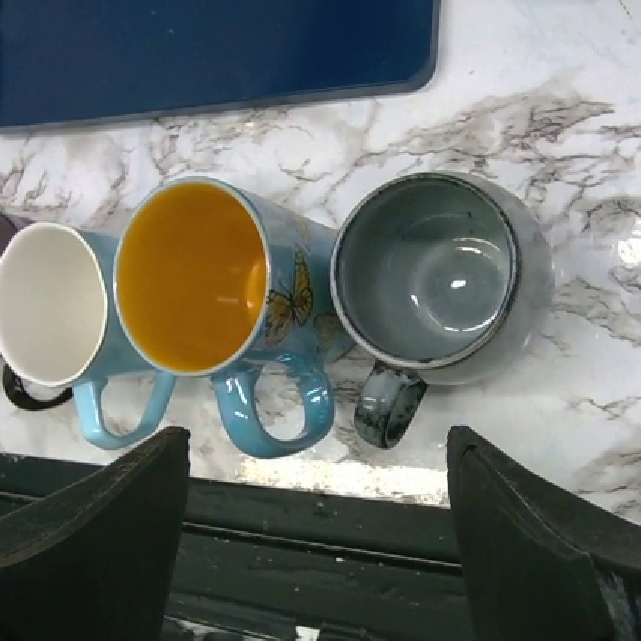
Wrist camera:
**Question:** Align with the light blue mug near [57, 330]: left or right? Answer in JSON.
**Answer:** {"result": "left"}

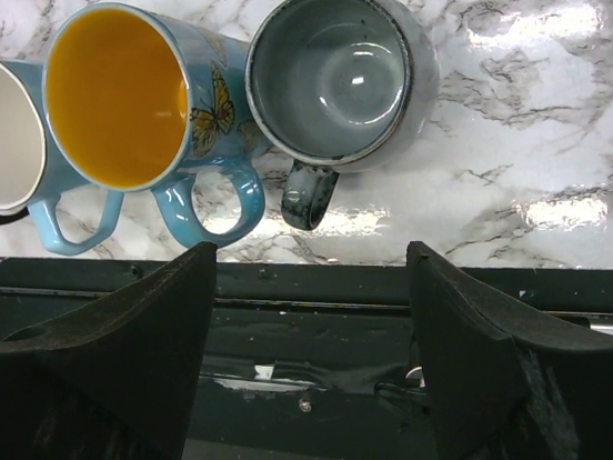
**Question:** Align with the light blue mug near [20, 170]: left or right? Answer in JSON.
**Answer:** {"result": "left"}

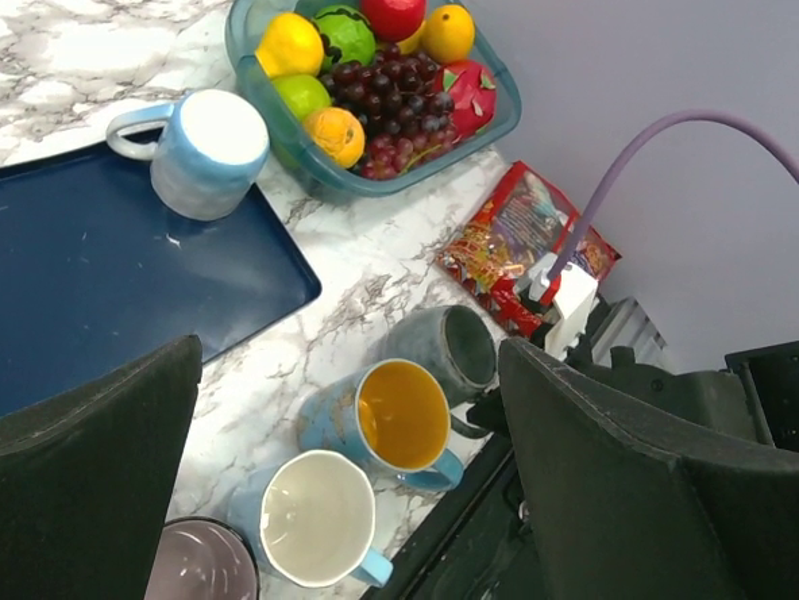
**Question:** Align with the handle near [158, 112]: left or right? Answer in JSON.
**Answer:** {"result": "left"}

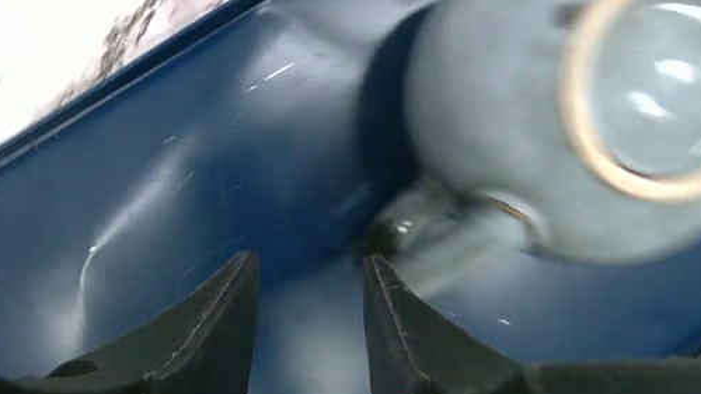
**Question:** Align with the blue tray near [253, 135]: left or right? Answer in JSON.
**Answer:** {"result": "left"}

